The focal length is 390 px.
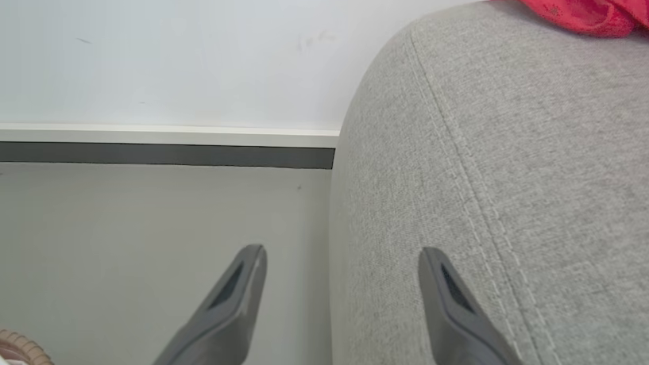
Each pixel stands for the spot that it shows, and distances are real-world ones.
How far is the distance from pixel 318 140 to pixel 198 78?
0.611 ft

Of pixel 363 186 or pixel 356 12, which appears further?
pixel 356 12

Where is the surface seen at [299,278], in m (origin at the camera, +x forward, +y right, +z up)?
(0.495, -0.033, -0.125)

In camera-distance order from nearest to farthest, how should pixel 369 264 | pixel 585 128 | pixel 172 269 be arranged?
pixel 585 128
pixel 369 264
pixel 172 269

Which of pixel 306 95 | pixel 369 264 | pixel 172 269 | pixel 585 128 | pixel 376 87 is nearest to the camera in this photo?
pixel 585 128

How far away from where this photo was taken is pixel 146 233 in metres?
0.541

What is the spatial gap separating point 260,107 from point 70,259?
12.70 inches

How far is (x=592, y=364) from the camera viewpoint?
87 millimetres

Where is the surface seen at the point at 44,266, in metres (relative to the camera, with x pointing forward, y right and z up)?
(0.490, -0.351, -0.105)

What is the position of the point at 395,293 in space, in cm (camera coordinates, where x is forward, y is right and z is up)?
(14.6, 2.7, -4.3)

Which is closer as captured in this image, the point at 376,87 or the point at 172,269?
the point at 376,87

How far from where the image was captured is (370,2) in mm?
497

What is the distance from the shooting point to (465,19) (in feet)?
0.786

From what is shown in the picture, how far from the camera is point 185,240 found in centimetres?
53.4

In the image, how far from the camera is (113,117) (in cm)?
59.7

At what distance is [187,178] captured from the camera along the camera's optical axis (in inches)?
24.71

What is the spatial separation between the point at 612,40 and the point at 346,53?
0.385m

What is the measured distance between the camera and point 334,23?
0.513 meters

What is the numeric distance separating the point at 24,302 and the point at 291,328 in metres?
0.315

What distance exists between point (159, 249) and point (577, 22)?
504mm

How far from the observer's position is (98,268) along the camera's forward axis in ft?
1.616

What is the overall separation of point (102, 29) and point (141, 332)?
1.226 ft

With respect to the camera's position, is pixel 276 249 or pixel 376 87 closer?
pixel 376 87
